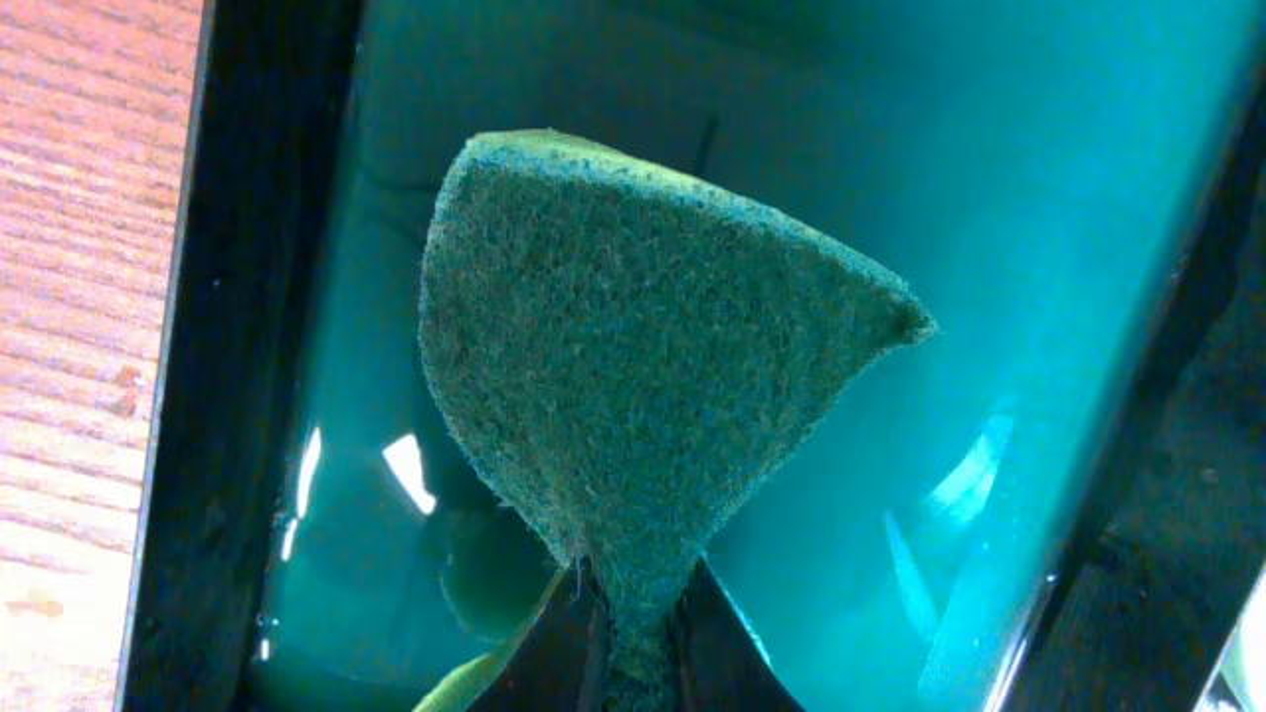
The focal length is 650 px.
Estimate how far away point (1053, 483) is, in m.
0.152
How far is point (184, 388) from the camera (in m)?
0.088
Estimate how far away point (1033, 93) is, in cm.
13.3
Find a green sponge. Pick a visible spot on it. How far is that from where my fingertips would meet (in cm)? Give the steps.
Where the fingertips would meet: pixel (631, 584), depth ≈ 9.5 cm
Green sponge: pixel (633, 376), depth ≈ 8.0 cm
Forward = object depth - fingertip depth = 8.0 - 9.5 = -1.5 cm
Right of the fingertips ≈ 0.0 cm
Down from the fingertips ≈ -3.1 cm
Distance = sqrt(forward^2 + right^2 + down^2) = sqrt((-1.5)^2 + 0.0^2 + (-3.1)^2) = 3.4 cm
